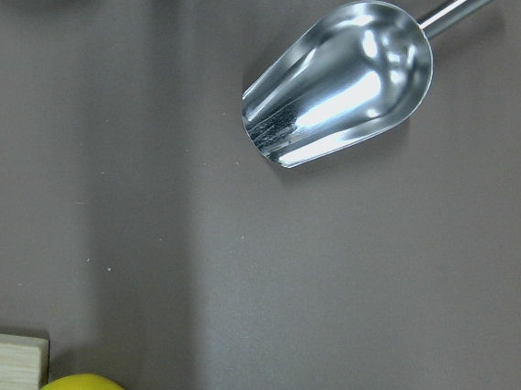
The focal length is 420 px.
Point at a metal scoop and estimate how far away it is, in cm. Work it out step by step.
Position in the image: (356, 75)
Endpoints: (367, 1), (418, 104)
Apparent span = √((418 − 367)² + (104 − 1)²) = 115 px
Actual span ≈ 8.5 cm
Distance = focal length × actual span ÷ apparent span = 420 × 8.5 ÷ 115 = 31.0 cm
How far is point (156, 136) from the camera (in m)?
0.360
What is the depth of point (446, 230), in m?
0.357
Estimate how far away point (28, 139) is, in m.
0.363
